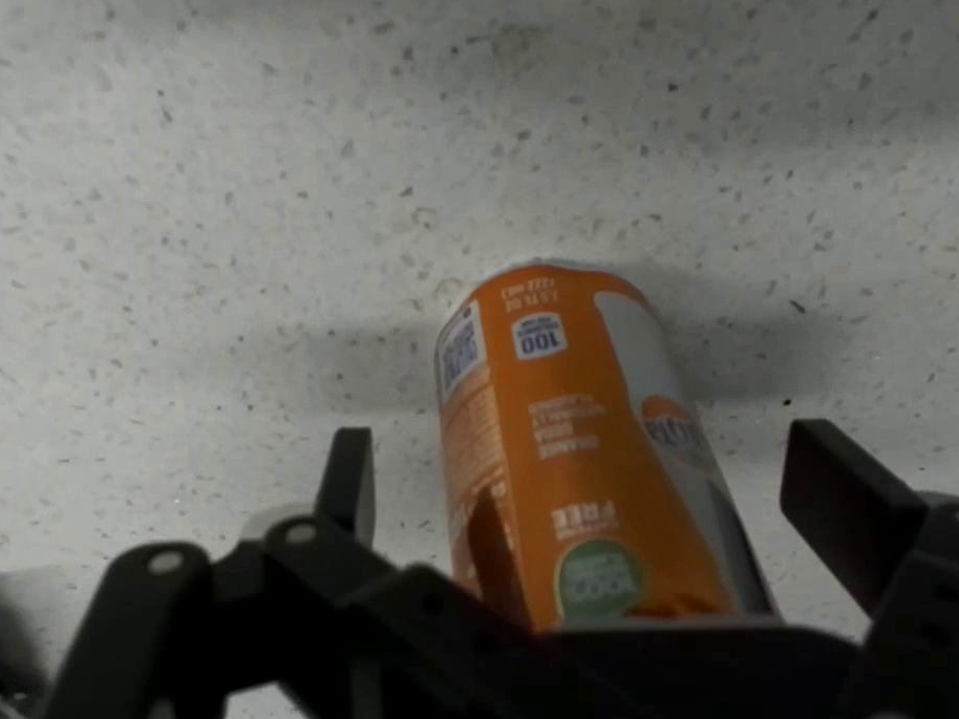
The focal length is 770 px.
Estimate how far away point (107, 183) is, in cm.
16.0
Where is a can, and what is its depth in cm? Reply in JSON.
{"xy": [569, 418], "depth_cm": 14.4}
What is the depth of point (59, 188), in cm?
16.1
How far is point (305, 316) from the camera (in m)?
0.18
